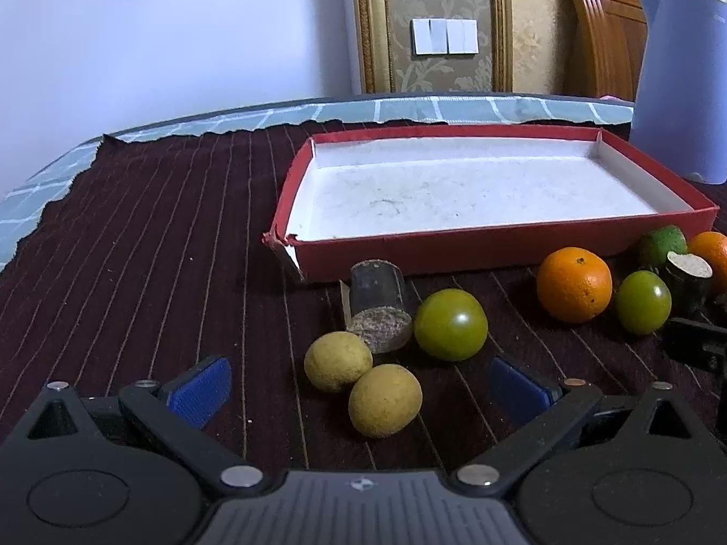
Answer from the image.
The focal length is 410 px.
A card covers exactly one half of the image, right or left. Which half must it be if the part of the dark striped cloth seen at 139,275 is hidden?
left
Panning which way, right or left, would be a mistake if you want the dark striped cloth seen at 139,275 centred in the shot?
right
